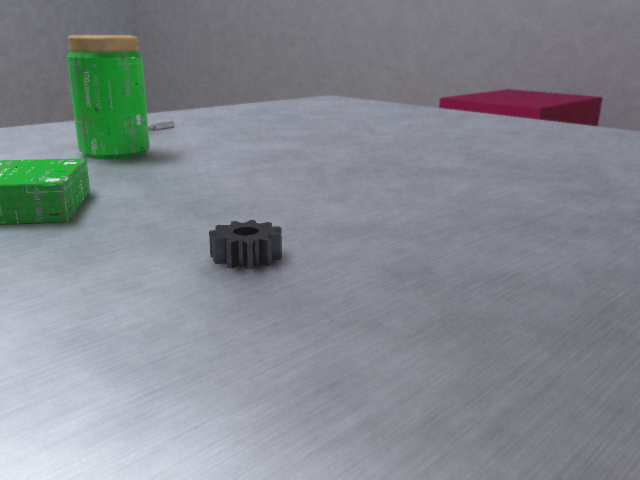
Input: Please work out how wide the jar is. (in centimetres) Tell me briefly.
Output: The jar: about 7.1cm.
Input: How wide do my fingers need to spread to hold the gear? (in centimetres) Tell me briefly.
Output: About 4.2cm.
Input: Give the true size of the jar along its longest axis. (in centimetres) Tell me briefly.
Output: My estimate is 12.2cm.
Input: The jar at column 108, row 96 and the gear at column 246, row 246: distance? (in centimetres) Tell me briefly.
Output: The distance is about 34.6cm.
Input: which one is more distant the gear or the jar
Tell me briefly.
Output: That would be the jar.
